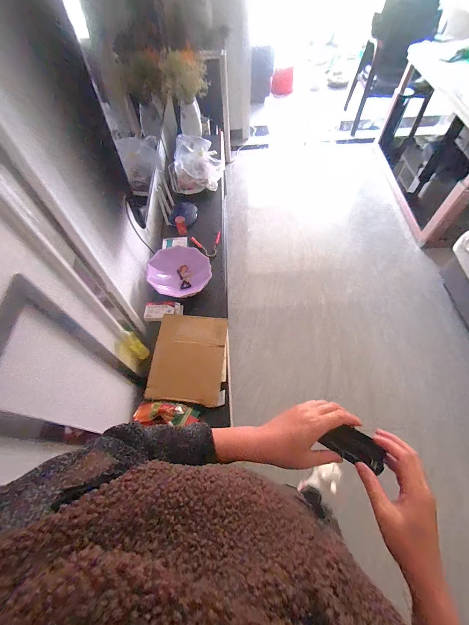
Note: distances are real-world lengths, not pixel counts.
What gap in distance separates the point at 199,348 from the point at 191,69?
1541mm

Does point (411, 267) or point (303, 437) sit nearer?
point (303, 437)

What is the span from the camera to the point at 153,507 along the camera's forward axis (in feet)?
0.656

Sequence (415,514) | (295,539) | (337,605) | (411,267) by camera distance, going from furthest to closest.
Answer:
(411,267) → (415,514) → (295,539) → (337,605)

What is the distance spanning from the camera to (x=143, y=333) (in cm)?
112.2

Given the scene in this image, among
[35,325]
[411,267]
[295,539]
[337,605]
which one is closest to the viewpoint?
[337,605]

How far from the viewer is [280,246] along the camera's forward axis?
2029mm

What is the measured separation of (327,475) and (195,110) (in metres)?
2.158

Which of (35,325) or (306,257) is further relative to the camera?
(306,257)

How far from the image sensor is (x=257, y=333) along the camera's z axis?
5.626ft

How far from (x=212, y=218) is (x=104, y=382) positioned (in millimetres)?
1145

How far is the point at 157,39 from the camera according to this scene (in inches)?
69.90

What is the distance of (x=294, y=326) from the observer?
1.691 m

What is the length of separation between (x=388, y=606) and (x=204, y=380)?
0.847m

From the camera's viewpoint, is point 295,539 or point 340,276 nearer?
point 295,539

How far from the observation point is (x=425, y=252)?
1.909 meters

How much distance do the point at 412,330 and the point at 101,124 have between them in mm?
2009

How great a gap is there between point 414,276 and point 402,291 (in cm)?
13.4

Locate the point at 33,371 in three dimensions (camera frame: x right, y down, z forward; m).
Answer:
(-0.491, 0.144, 0.647)

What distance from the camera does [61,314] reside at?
2.165 ft

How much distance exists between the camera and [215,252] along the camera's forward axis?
1.347m

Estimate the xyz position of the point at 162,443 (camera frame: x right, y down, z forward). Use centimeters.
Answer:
(-9.8, 17.9, 36.0)

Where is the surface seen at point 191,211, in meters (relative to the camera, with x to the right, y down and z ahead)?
(-0.253, -0.589, 1.544)
